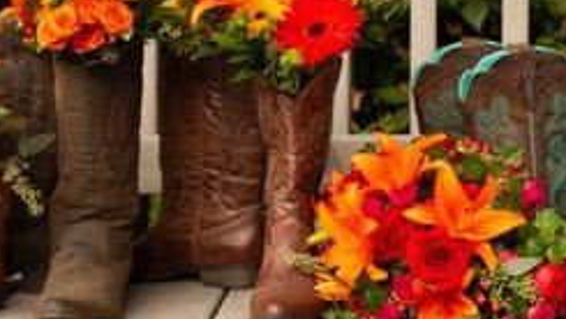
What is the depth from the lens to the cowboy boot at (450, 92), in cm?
290.0
